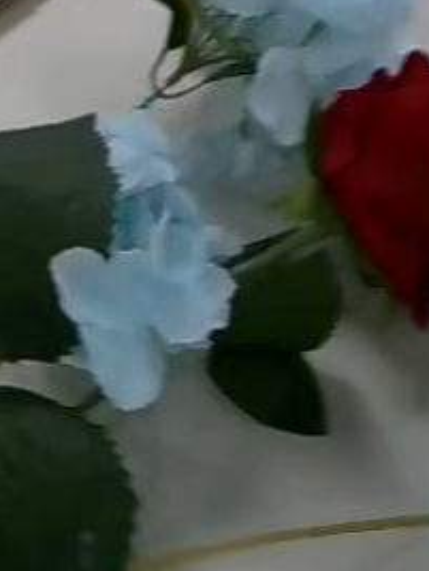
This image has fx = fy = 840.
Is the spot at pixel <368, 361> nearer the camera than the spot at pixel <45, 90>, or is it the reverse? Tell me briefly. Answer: Going with the spot at pixel <368, 361>.
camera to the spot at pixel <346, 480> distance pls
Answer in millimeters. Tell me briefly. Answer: Roughly 282mm.
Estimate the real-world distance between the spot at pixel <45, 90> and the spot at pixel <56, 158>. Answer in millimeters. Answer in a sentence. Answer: That's roughly 239mm.
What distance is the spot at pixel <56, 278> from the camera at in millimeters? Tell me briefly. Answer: 255mm or so.
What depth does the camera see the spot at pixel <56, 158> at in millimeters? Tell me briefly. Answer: 283mm, roughly.
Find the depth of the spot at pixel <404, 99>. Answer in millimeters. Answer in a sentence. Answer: The spot at pixel <404, 99> sits about 272mm away.
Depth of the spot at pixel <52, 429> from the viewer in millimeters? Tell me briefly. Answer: Somewhere near 284mm.
